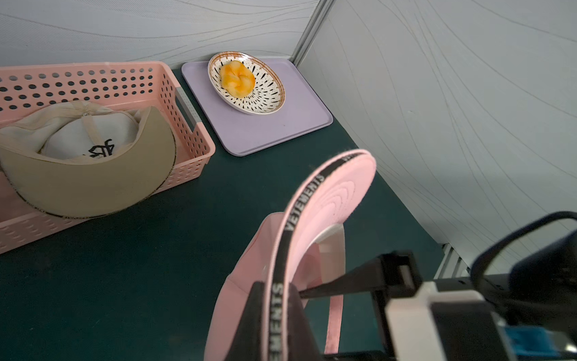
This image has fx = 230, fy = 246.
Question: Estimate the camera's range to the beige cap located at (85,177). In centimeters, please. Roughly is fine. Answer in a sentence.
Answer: The camera sees the beige cap located at (85,177) at a depth of 26 centimeters.

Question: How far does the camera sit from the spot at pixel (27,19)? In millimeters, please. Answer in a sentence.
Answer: The distance between the lens and the spot at pixel (27,19) is 310 millimeters.

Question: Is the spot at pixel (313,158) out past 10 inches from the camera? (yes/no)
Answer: Yes

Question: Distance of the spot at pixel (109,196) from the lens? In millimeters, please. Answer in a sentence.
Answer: The spot at pixel (109,196) is at a depth of 256 millimeters.

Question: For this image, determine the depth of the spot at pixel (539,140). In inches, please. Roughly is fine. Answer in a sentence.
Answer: Looking through the camera, the spot at pixel (539,140) is about 20 inches away.

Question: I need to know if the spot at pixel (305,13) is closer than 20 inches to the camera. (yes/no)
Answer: No

